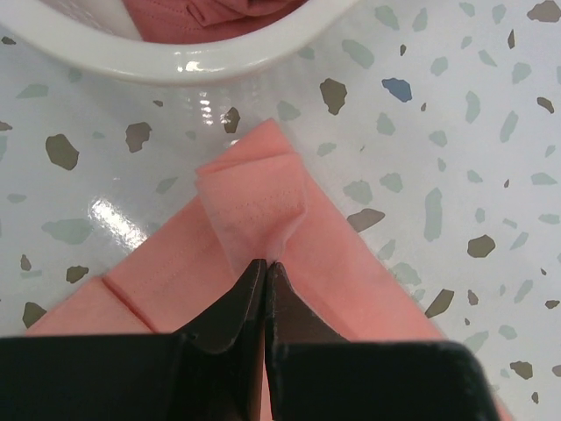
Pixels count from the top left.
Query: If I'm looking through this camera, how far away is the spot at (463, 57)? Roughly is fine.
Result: Somewhere near 20 centimeters.
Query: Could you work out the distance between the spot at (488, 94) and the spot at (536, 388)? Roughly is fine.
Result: About 20 centimeters.
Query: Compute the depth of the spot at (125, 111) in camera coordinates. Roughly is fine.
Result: Estimated at 18 centimeters.
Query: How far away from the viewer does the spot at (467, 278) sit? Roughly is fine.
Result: Roughly 21 centimeters from the viewpoint.
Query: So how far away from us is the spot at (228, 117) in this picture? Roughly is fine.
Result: Roughly 18 centimeters from the viewpoint.
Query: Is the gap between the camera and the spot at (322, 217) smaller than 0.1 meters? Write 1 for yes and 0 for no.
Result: 0
